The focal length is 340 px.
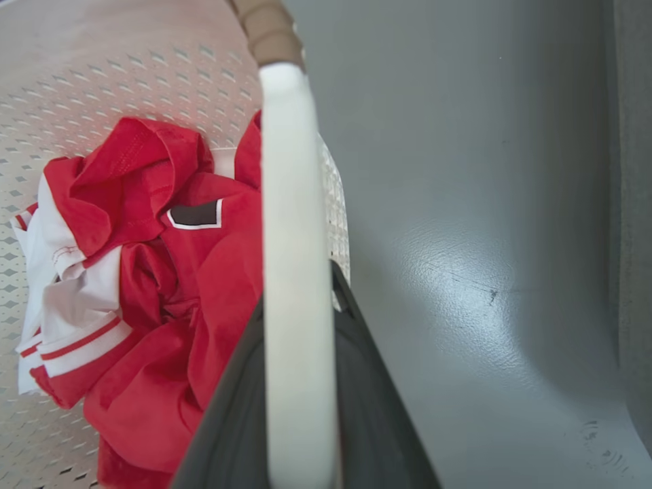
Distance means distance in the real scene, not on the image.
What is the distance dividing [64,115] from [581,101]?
0.918ft

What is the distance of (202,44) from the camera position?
0.124 meters

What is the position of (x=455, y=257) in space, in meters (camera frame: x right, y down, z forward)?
(0.072, 0.007, 0.192)

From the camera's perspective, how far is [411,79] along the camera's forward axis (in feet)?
0.650

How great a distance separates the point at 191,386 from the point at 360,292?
108mm

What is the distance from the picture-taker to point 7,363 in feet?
0.682

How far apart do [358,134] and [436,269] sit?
3.65 inches

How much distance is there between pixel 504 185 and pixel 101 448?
264 mm

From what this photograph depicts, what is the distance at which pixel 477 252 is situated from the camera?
0.623 ft

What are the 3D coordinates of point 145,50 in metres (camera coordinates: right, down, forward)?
(-0.075, -0.081, 0.129)

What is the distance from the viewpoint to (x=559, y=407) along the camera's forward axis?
18.2 cm

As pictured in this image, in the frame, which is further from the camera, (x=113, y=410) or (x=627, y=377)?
(x=627, y=377)

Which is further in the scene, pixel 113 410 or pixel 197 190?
pixel 197 190

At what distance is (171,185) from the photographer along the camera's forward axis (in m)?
0.188

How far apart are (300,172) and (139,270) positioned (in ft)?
0.577

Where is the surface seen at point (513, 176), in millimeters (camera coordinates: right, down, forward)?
(99, -36, 186)

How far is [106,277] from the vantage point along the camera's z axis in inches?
7.43

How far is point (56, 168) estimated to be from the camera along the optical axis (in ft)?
0.656

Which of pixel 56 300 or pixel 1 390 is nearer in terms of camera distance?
pixel 56 300

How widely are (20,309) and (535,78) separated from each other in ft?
1.203

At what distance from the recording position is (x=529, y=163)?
18.4 cm
